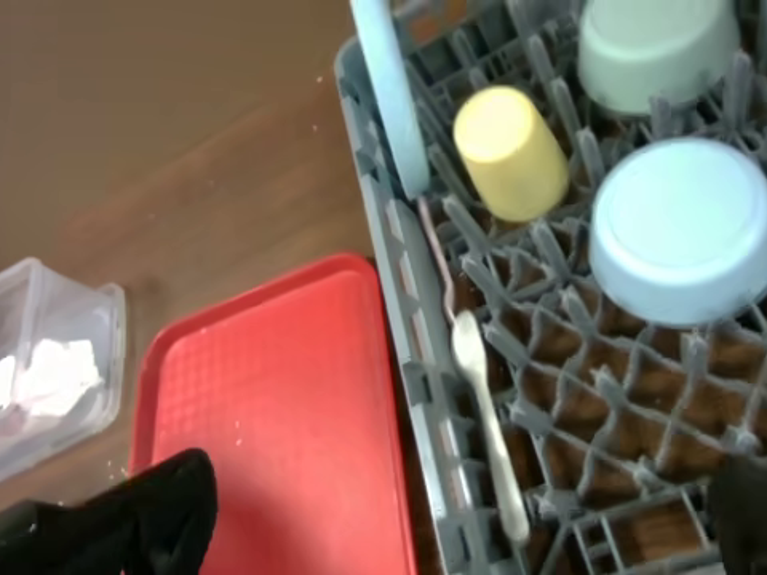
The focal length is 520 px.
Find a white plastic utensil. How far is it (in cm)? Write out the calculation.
Location: (468, 344)
Opposite edges: (460, 314), (518, 545)
Size in the image = sqrt((518 - 460)^2 + (545 - 314)^2) = 238 px
True size ≈ 15.8 cm
Distance from the camera = focal length * true size / size in the image = 520 * 15.8 / 238 = 34.5 cm
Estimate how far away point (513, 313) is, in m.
0.410
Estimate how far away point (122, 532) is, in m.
0.069
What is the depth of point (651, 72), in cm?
36.0
